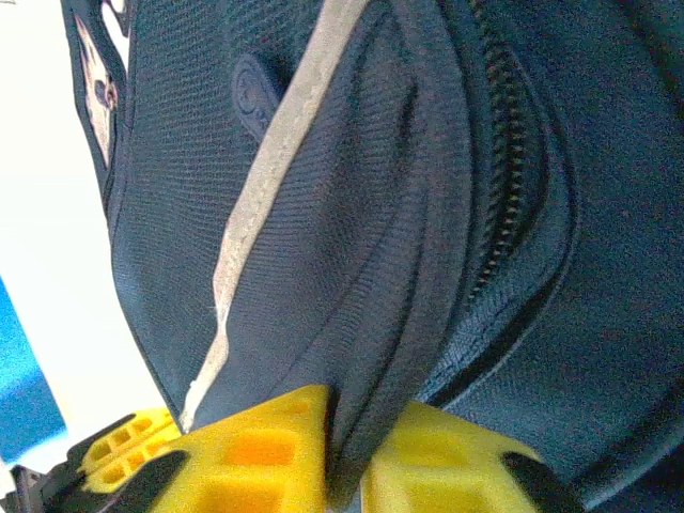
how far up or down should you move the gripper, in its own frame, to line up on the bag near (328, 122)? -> Up 0.057 m
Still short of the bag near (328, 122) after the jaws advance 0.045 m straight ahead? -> No
